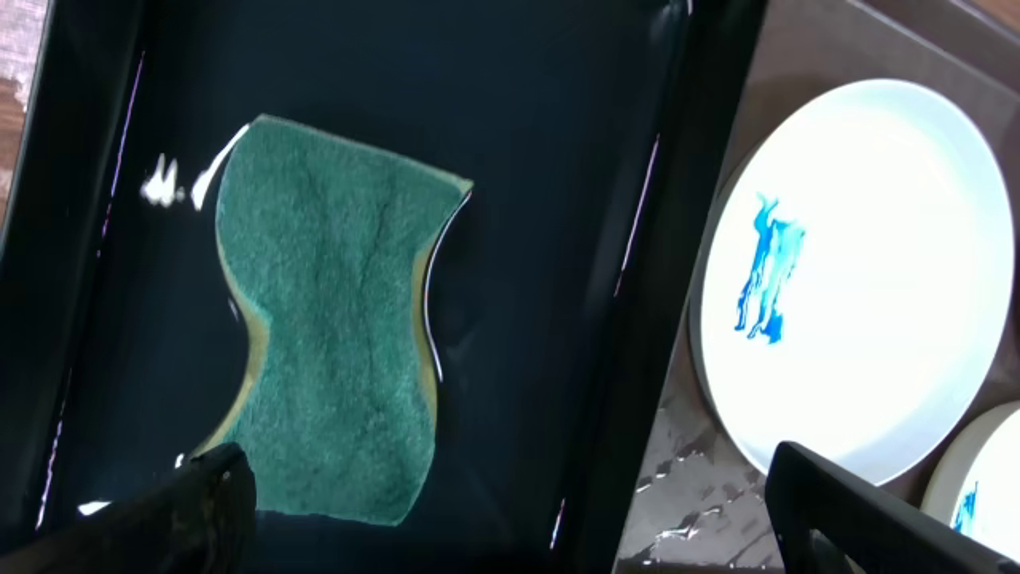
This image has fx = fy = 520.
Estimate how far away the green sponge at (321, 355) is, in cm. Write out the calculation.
Physical size ~ 10.9 cm
Endpoints: (299, 513), (351, 142)
Size in the image = sqrt((351 - 299)**2 + (513 - 142)**2) = 375 px
Distance = focal length * physical size / size in the image = 520 * 10.9 / 375 = 15.1 cm
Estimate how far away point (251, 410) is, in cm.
14.5
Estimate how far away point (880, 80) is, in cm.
22.2
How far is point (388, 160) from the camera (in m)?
0.15
